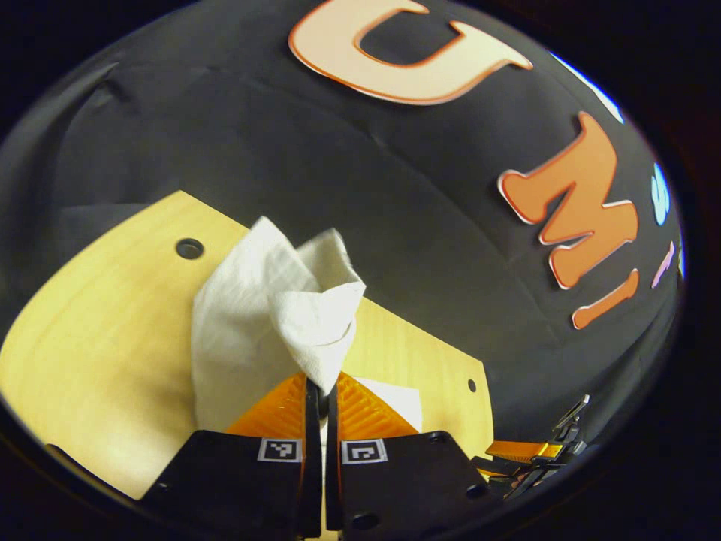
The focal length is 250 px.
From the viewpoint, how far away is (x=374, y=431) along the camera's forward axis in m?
0.072

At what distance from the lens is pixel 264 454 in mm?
45

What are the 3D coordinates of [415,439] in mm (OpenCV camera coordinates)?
(21, 61, 58)

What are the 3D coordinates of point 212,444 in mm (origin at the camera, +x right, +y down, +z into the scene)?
(-41, 60, 43)

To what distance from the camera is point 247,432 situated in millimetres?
59

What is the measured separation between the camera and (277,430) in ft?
0.208

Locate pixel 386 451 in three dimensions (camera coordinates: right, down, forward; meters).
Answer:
(0.011, 0.062, 0.053)

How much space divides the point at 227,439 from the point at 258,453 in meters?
0.012

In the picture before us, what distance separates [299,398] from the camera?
89mm

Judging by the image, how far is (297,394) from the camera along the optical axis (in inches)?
3.63

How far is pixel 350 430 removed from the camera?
72 millimetres

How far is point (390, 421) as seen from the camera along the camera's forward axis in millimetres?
78

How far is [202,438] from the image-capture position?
4.4 cm
